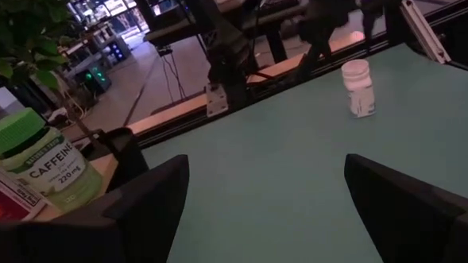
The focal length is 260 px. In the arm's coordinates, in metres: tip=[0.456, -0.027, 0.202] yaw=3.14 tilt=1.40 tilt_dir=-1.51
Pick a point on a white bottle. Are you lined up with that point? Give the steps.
White bottle: pixel (359, 88)
Spot straight below the gripper: below the picture
Error right in the picture: about 0.122 m
Error up in the picture: about 0.276 m
Picture right, in the arm's axes = (cos(yaw), sin(yaw)) = (cos(3.14), sin(3.14)) = (-1.000, 0.002)
Picture up, in the arm's axes = (-sin(yaw), cos(yaw)) = (-0.002, -1.000)
Move = error right * picture right + error up * picture up = 0.122 * (-1.000, 0.002) + 0.276 * (-0.002, -1.000) = (-0.123, -0.276) m
Target = tip + move = (0.456, -0.027) + (-0.123, -0.276) = (0.333, -0.303) m
Distance to move = sqrt((-0.123)^2 + (-0.276)^2) = 0.302 m
Lined up (within 0.02 m)? 0.302 >= 0.02, so no
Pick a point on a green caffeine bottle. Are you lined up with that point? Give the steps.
Green caffeine bottle: pixel (36, 161)
Spot straight below the gripper: below the picture
Error right in the picture: about -0.193 m
Error up in the picture: about 0.081 m
Picture right, in the arm's axes = (cos(yaw), sin(yaw)) = (cos(3.14), sin(3.14)) = (-1.000, 0.002)
Picture up, in the arm's axes = (-sin(yaw), cos(yaw)) = (-0.002, -1.000)
Move = error right * picture right + error up * picture up = -0.193 * (-1.000, 0.002) + 0.081 * (-0.002, -1.000) = (0.193, -0.081) m
Target = tip + move = (0.456, -0.027) + (0.193, -0.081) = (0.649, -0.108) m
Distance to move = sqrt(0.193^2 + (-0.081)^2) = 0.209 m
Lined up (within 0.02 m)? 0.209 >= 0.02, so no
